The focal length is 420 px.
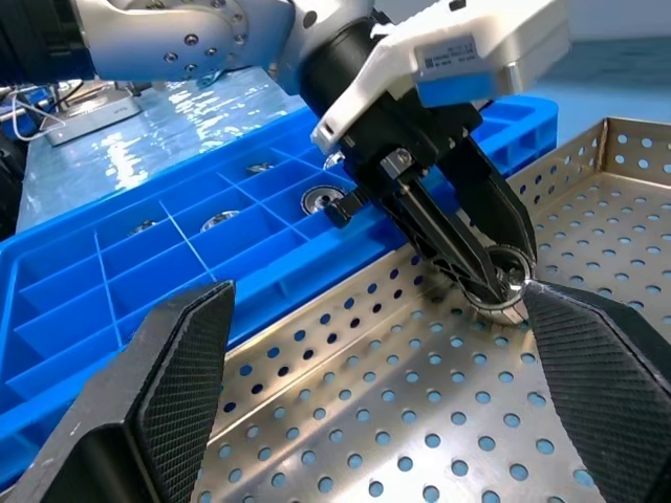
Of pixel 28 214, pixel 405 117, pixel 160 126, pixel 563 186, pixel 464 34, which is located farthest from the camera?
pixel 160 126

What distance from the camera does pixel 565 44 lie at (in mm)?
135

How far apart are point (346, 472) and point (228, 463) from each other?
0.06m

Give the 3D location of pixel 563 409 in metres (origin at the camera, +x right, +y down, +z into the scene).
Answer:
(0.049, 0.033, 0.085)

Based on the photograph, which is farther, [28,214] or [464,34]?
[28,214]

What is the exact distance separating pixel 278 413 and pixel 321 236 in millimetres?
91

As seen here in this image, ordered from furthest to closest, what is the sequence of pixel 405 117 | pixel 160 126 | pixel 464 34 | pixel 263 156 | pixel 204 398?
1. pixel 160 126
2. pixel 263 156
3. pixel 405 117
4. pixel 464 34
5. pixel 204 398

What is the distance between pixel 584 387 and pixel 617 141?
0.877ft

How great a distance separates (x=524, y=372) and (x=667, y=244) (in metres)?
0.12

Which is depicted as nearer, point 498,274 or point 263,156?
point 498,274

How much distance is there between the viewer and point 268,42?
0.20 meters

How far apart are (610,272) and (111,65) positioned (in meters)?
0.26

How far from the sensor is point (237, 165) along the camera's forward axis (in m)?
0.39

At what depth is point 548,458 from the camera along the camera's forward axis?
15.4 centimetres

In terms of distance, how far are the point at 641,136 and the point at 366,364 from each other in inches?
9.10

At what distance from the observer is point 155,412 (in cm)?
6.2

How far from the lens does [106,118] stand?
3.182ft

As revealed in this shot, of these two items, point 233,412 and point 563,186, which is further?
point 563,186

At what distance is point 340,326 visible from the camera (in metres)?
0.22

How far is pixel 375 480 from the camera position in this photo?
0.542 feet

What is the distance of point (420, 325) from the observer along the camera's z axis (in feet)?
0.73

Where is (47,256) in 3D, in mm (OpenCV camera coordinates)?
(-225, 4, 330)

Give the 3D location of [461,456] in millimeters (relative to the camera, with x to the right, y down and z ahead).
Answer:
(53, 82, 163)
